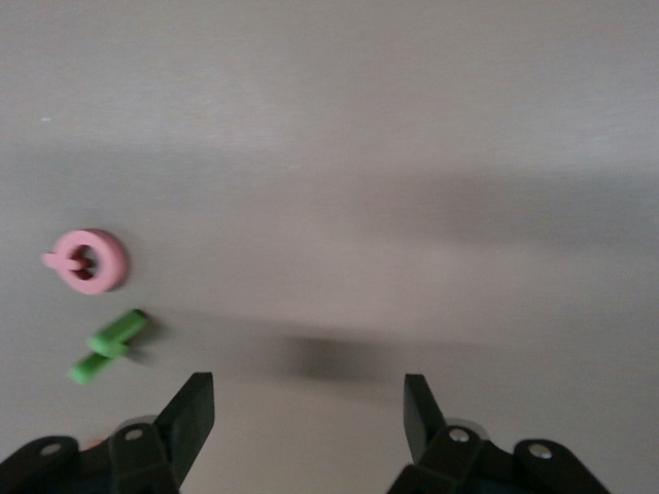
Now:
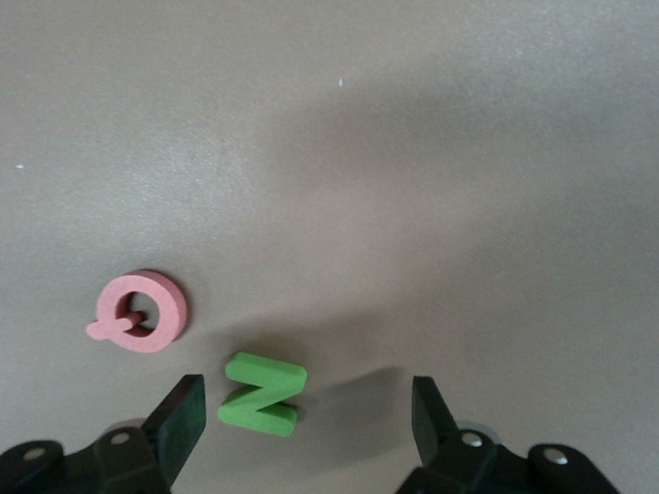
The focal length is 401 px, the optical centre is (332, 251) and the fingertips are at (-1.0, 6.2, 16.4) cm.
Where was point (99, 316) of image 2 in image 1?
[55, 251]
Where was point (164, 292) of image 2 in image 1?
[111, 253]
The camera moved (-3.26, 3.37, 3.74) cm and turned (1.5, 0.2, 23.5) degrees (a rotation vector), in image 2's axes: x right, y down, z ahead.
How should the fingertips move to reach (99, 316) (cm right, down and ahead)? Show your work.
In image 1: (55, 251)
Lens distortion: small
Corrected for the turn = (55, 251) rotated by (-1.5, -0.2, -23.5) degrees = (77, 373)
Parallax in y = 373 − 316 = 57 px
Pixels from centre = 373 − 251 = 122 px
Depth = (focal length × move down − pixels from centre × move ahead) ÷ parallax = (401 × 3.37 − 122 × 3.74) ÷ 57 = (1351.37 − 456.28) ÷ 57 = 895.09 ÷ 57 = 15.7 cm
Right of the camera ≈ -9.3 cm
Down from the camera ≈ 2.6 cm
Offset = (right, down, depth) − fingertips = (-9.3, 2.6, 15.7) − (-1.0, 6.2, 16.4) = (-8.3, -3.6, -0.7) cm
Between the fingers? no
